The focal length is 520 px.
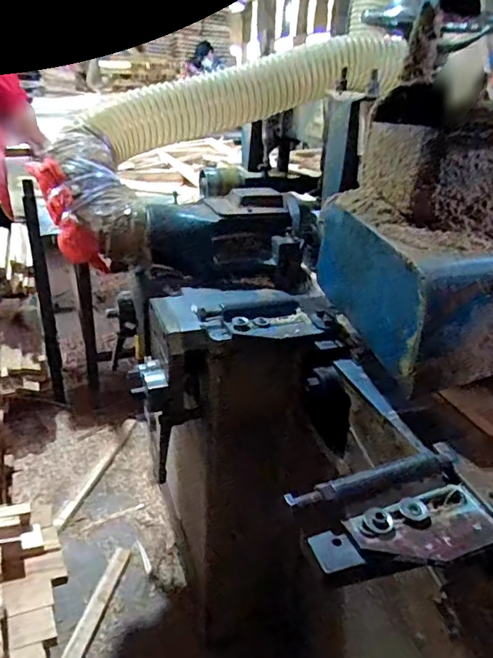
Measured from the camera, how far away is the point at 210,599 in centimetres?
108.9

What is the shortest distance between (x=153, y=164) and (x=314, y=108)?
1121 mm

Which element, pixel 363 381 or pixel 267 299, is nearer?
pixel 363 381

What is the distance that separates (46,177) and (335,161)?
1.856 ft

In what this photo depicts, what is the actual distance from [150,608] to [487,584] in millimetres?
985

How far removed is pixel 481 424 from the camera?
2.092ft

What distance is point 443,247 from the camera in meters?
0.59

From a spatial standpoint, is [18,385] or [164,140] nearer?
[164,140]

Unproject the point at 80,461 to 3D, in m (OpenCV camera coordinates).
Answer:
(-0.536, 0.425, 1.662)

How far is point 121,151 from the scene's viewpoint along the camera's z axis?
1.02 m

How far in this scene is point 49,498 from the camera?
1539mm

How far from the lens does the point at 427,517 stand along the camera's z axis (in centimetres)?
49.2

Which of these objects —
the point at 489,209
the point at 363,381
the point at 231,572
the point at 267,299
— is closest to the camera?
the point at 489,209

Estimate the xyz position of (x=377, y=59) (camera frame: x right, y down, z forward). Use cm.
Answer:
(25.3, -52.3, 100.1)

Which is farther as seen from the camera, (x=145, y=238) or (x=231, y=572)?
(x=231, y=572)

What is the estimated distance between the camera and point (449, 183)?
2.042 ft

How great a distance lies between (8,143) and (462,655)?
97.90 inches

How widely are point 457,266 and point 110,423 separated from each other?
5.033 ft

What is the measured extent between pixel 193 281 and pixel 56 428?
1.09m

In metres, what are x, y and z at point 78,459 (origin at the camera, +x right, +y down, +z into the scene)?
(-0.544, 0.422, 1.667)

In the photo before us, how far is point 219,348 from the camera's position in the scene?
82.7 cm

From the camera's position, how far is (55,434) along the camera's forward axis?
1821 mm

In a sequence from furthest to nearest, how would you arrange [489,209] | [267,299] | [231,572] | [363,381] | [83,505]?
[83,505] → [231,572] → [267,299] → [363,381] → [489,209]
